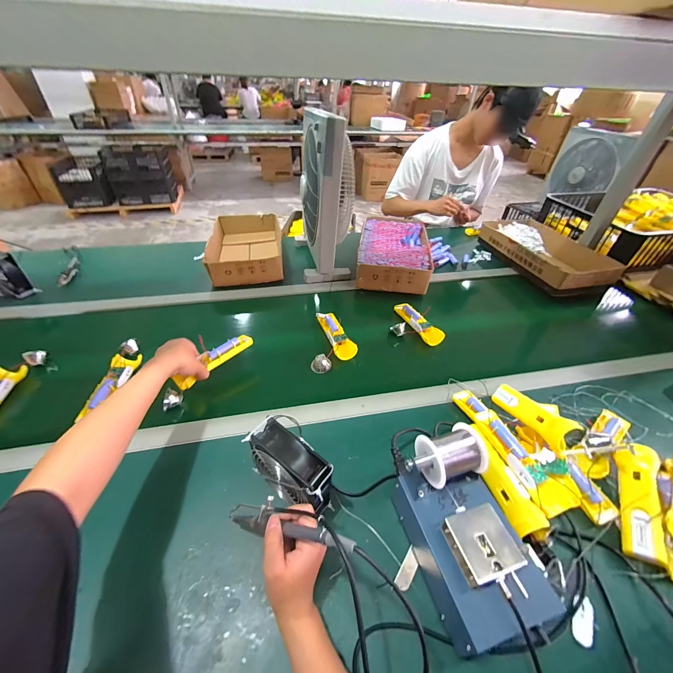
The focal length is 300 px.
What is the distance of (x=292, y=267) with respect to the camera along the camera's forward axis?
990 mm

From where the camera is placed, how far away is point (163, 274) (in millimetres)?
1001

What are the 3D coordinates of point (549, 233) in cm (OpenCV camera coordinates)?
(77.8, -37.8, 110.5)

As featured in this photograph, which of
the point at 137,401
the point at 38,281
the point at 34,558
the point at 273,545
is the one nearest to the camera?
the point at 34,558

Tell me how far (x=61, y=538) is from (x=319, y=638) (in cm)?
27.0

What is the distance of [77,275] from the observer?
0.908 meters

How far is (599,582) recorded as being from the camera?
15.28 inches

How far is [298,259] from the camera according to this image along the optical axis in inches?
41.67

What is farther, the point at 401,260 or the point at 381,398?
the point at 401,260

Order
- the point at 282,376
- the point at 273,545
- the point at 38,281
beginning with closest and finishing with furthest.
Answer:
the point at 273,545
the point at 282,376
the point at 38,281

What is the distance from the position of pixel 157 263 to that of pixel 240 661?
3.396 feet

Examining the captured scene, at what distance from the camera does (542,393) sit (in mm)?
622

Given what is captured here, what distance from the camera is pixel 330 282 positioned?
950 mm

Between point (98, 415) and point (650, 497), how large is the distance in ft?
2.459

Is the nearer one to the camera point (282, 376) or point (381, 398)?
point (381, 398)

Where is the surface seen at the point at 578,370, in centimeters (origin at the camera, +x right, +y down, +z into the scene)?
(54.9, 7.6, 68.5)

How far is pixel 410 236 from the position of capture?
1080 mm

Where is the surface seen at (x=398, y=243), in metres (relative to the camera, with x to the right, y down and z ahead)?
(0.208, -0.311, 1.016)

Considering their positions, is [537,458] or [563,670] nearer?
[563,670]

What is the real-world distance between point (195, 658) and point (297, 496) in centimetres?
18.7

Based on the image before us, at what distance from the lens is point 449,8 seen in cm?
29.3

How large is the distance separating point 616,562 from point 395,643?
0.312 meters

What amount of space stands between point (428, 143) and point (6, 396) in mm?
1544
